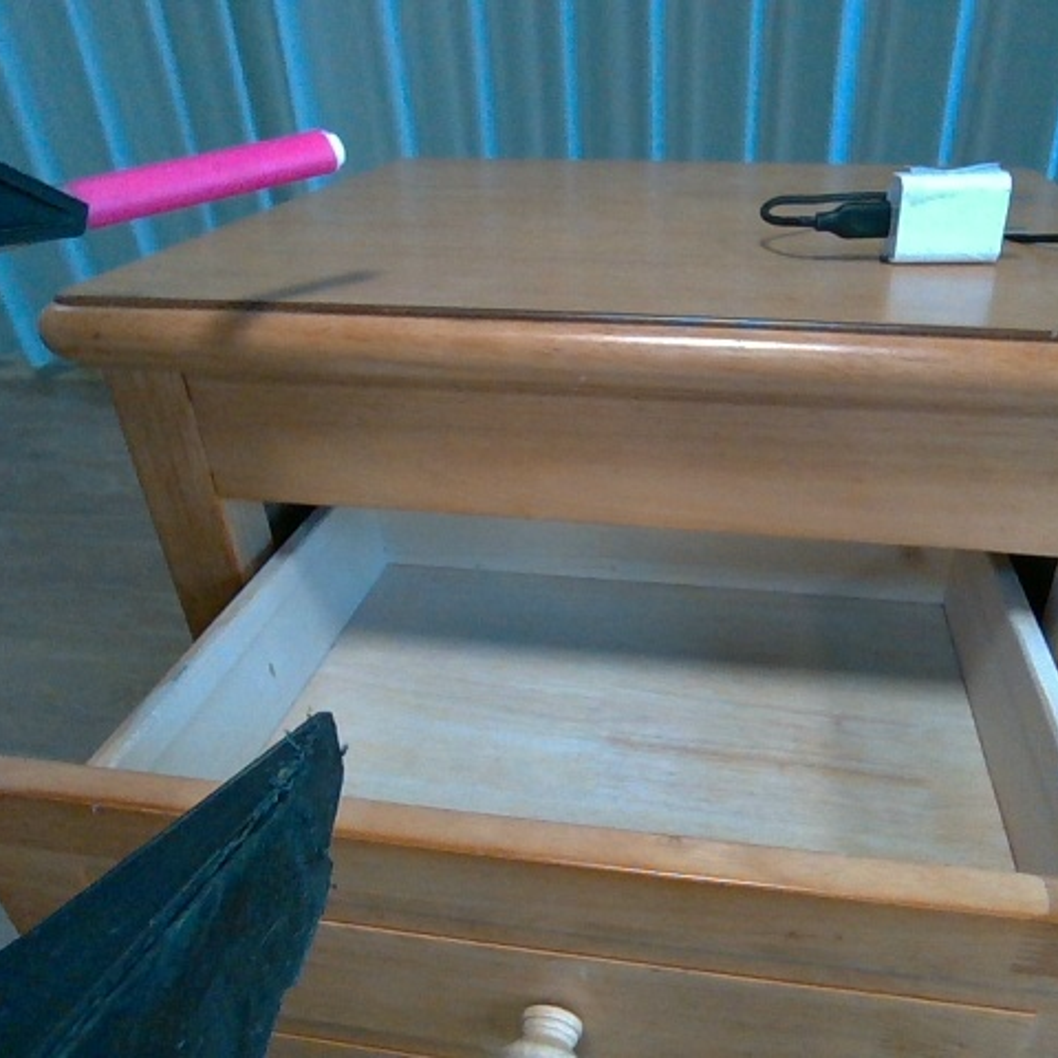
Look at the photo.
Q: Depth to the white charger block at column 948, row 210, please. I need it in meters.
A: 0.354 m
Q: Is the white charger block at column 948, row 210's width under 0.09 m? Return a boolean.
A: true
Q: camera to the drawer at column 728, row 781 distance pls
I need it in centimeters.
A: 38.5 cm
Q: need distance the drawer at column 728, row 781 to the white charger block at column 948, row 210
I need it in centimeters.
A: 25.6 cm
